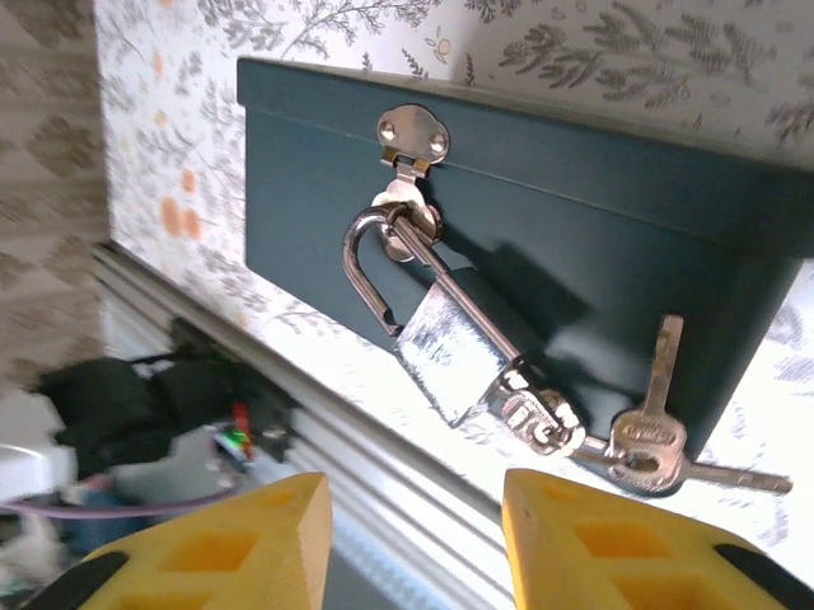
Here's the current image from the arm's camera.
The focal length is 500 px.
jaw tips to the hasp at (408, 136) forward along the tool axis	0.061 metres.
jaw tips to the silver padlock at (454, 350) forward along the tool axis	0.029 metres.
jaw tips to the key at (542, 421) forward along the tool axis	0.020 metres.
